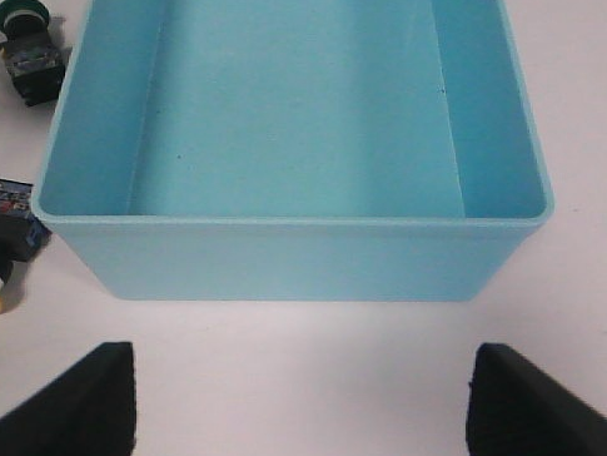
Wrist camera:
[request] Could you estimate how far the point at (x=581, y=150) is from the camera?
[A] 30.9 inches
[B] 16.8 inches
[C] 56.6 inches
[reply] [B]
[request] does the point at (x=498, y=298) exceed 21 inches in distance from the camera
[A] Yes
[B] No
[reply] [B]
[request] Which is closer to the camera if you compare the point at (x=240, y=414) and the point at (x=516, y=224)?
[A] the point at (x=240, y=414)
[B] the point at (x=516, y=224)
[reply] [B]
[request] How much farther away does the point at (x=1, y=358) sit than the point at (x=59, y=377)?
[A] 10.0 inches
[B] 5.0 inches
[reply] [A]
